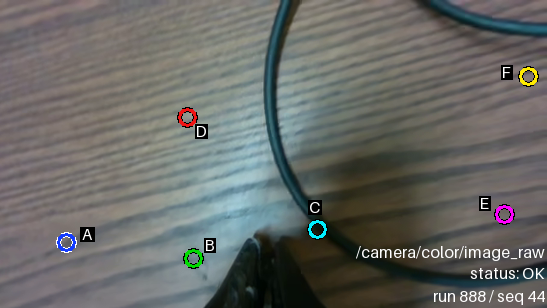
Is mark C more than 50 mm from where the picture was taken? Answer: yes
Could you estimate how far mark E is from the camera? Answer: The camera sees mark E at a depth of 92 mm.
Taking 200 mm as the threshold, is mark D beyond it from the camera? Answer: no
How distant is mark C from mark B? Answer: The actual distance between mark B and mark C is close to 47 mm.
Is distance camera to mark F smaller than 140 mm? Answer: yes
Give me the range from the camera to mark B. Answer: Mark B lies at roughly 103 mm from the camera.
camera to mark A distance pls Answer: The estimated depth of mark A from the camera is 110 mm.
